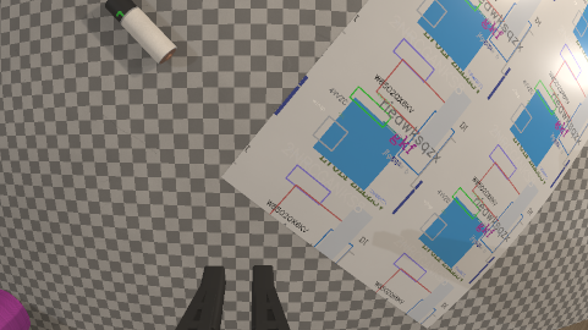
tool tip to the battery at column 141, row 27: 5.5 in
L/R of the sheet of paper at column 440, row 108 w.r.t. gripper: right
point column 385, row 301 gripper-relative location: right by 4.1 in; down by 3.5 in; forward by 3.2 in
